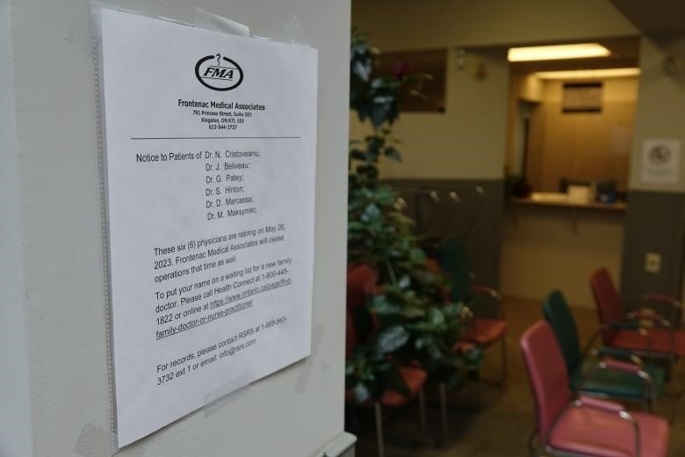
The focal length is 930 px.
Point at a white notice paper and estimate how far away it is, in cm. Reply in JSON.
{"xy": [206, 213], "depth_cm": 68.7}
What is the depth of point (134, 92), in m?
0.657
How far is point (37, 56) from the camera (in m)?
0.634
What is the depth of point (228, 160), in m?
0.694
